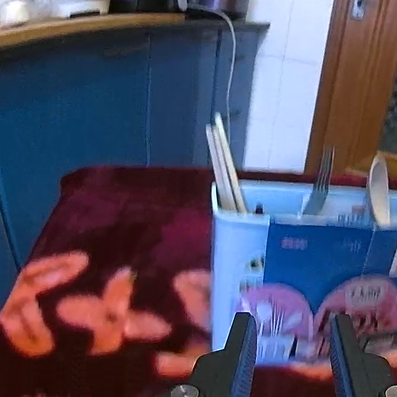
Input: Determine whether the point at (269,375) is located at a distance greater than 0.1 meters from the camera. Yes or no?
Output: Yes.
Input: In this picture, how far from the camera is the pale spoon at (379,191)? Report lengths in metres. Tell me briefly.
Output: Close to 0.254 meters.
Input: Is the light blue utensil holder at (328,274) farther from the camera than the blanket-covered table at (96,239), or is it the other way around? Tell me briefly.
Output: the blanket-covered table
Input: The point at (5,55) vs the point at (13,327), which is nearer the lens? Tell me briefly.
Output: The point at (13,327), I think.
Input: the depth at the point at (314,124)? Report lengths in metres. Answer in a sentence.
Output: I'd estimate 1.492 meters.
Input: What's the z-distance of the point at (13,232) from the camera? Report lengths in metres. Tell me briefly.
Output: Approximately 0.634 meters.
